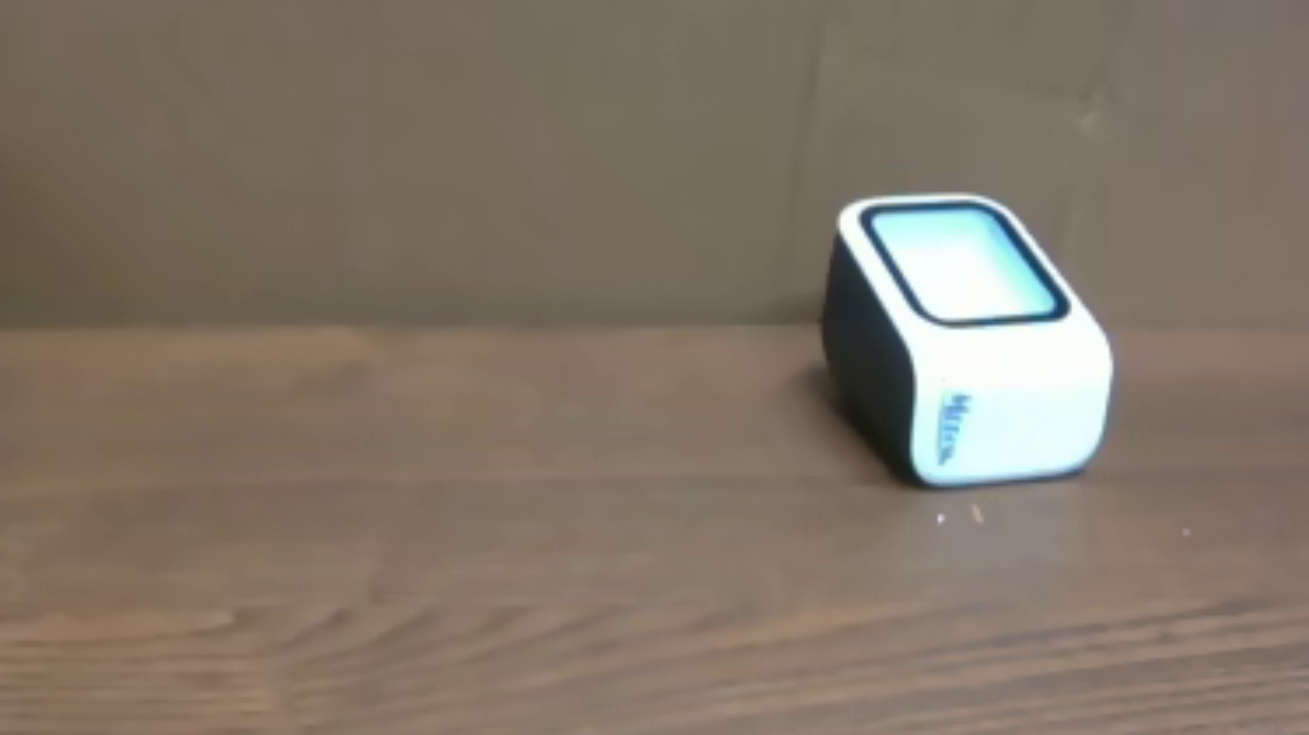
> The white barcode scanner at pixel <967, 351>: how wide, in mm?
approx. 119mm
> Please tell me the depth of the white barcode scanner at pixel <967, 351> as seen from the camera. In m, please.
approx. 0.457m
